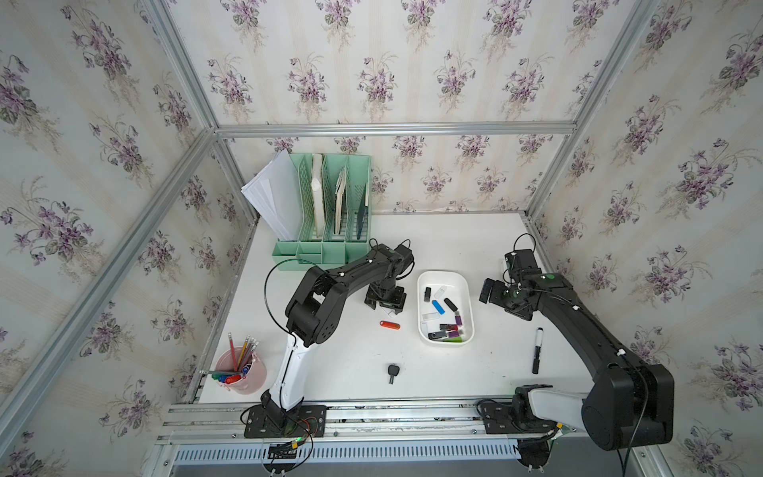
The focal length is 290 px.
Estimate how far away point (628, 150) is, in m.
0.81
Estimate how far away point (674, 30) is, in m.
0.68
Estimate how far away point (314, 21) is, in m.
0.77
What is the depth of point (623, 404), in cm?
40.2
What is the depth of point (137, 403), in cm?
67.6
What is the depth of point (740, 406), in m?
0.56
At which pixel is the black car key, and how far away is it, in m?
(393, 370), 0.798 m
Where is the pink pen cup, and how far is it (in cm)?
(226, 366), 77.1 cm
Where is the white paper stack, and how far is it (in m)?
(274, 191), 0.965 m
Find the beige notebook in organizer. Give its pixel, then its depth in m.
(339, 207), 1.044 m
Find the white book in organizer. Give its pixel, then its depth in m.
(316, 184), 0.941 m
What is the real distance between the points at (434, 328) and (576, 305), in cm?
45.1
